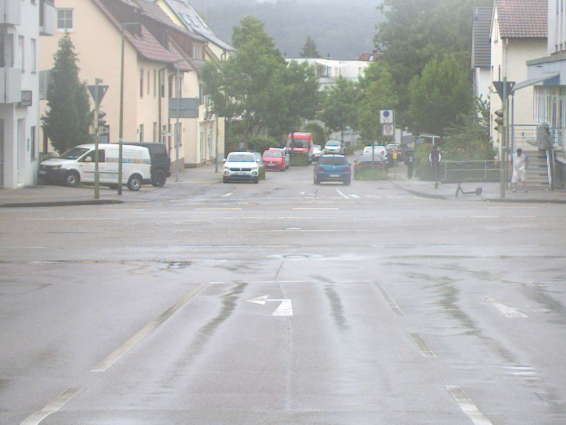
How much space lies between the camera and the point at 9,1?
221 feet

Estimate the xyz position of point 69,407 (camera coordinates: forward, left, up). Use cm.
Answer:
(1350, 148, -135)

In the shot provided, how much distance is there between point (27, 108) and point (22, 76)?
382 cm

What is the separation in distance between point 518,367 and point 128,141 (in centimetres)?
6250

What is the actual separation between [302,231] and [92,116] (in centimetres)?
3224

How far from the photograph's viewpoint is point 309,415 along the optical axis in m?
13.3

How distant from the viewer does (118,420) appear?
12751 mm

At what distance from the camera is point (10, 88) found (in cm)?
6752

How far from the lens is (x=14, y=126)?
2810 inches

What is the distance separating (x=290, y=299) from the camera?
26.7 metres

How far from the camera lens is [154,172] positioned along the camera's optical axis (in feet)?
261

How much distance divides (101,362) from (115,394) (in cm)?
304

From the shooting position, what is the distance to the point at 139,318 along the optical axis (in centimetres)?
2314

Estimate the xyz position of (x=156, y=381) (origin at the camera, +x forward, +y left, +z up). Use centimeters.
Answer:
(1583, 103, -136)

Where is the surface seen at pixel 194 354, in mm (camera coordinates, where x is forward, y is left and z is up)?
(17805, 815, -1293)

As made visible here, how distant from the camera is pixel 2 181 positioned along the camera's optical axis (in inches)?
2800
